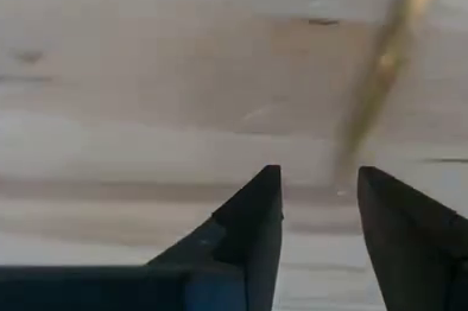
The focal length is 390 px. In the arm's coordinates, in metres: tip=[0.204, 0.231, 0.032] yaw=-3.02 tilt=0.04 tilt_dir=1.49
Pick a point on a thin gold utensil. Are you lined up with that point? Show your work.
Thin gold utensil: pixel (397, 46)
Where the gripper would land: (317, 127)
Error right in the picture: about 0.027 m
Error up in the picture: about 0.031 m
Picture right, in the arm's axes = (cos(yaw), sin(yaw)) = (cos(-3.02), sin(-3.02)) = (-0.993, -0.121)
Picture up, in the arm's axes = (-sin(yaw), cos(yaw)) = (0.121, -0.993)
Move = error right * picture right + error up * picture up = 0.027 * (-0.993, -0.121) + 0.031 * (0.121, -0.993) = (-0.023, -0.034) m
New position = tip + move = (0.204, 0.231) + (-0.023, -0.034) = (0.181, 0.197) m
Length of the move = sqrt((-0.023)^2 + (-0.034)^2) = 0.041 m
Lined up (within 0.02 m)? 0.041 >= 0.02, so no
